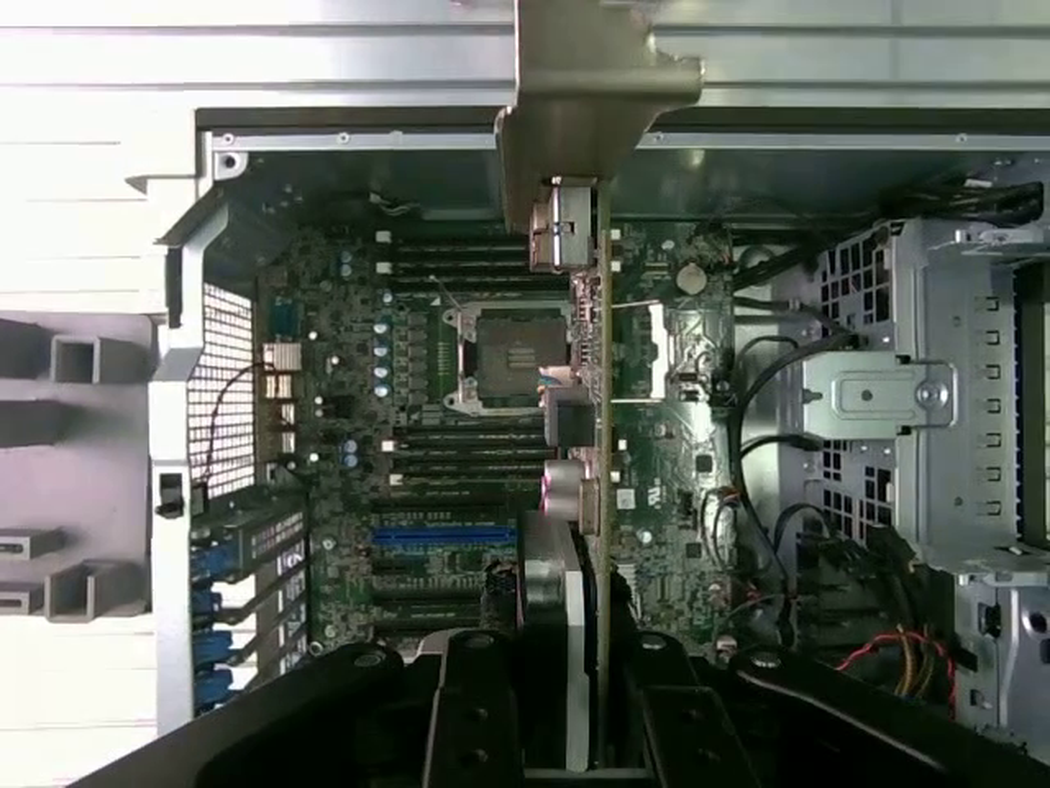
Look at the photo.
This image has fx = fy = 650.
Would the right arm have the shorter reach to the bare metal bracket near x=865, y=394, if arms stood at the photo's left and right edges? Yes
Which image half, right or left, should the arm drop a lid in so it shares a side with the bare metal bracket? Right
